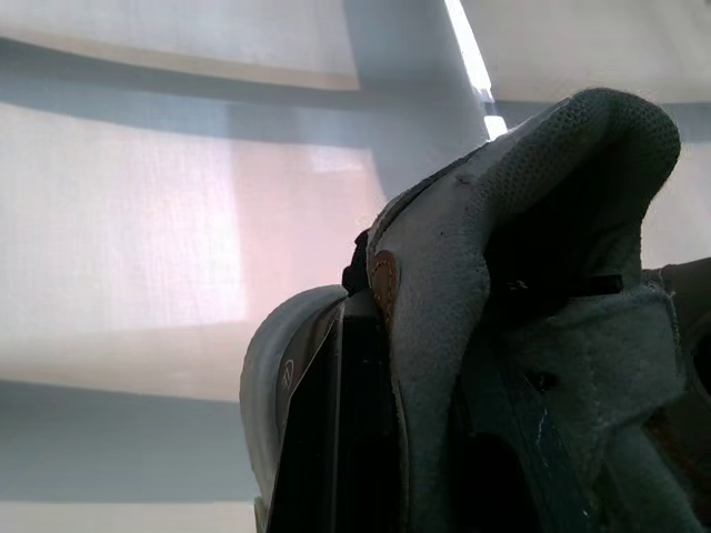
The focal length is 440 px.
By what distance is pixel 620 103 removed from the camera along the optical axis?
0.230ft

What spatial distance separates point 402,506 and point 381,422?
0.012 meters

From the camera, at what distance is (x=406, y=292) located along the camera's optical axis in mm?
68

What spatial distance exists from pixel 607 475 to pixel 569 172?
54mm

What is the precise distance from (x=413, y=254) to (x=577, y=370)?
40mm

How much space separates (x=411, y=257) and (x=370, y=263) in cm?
1.7

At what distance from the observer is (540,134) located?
2.72 inches

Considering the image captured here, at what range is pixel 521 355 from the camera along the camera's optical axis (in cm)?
8.1

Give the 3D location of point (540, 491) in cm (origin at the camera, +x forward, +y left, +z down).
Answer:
(5.6, -2.4, 2.9)

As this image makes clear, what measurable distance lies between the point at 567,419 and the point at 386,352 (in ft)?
0.124

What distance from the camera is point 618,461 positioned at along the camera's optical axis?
78mm

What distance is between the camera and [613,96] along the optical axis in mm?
70

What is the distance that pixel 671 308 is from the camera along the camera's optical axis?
87mm

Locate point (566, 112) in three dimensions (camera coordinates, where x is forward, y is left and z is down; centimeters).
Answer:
(6.8, -3.3, -2.4)

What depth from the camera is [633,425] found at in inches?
3.16

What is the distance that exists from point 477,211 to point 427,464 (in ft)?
0.127

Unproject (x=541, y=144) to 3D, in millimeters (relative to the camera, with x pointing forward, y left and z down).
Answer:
(69, -29, -19)

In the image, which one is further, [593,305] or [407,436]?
[593,305]

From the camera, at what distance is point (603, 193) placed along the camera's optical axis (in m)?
0.079
